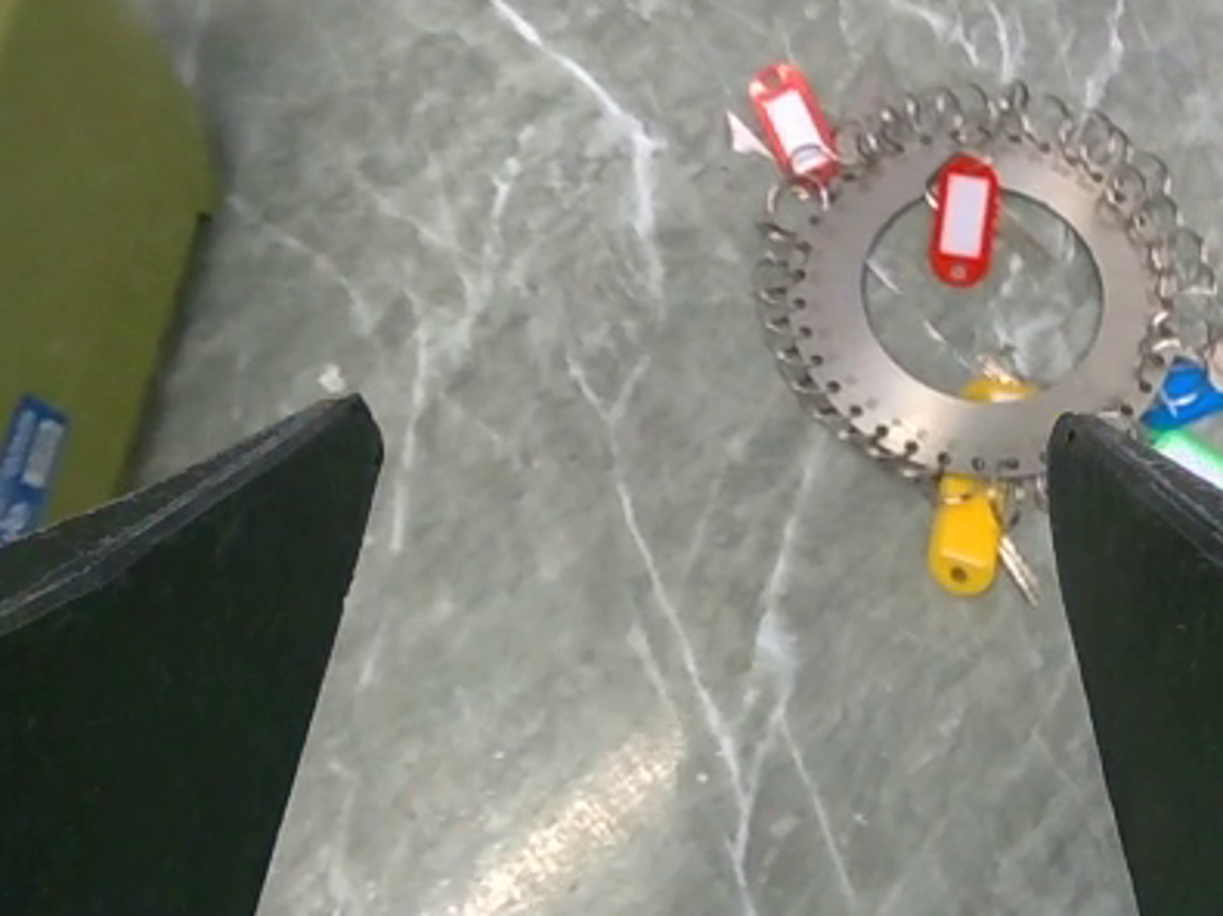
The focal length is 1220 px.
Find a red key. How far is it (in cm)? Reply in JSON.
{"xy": [964, 187], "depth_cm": 44.9}
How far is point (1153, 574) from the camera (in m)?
0.110
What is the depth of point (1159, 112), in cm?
46.9
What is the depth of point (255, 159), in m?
0.473
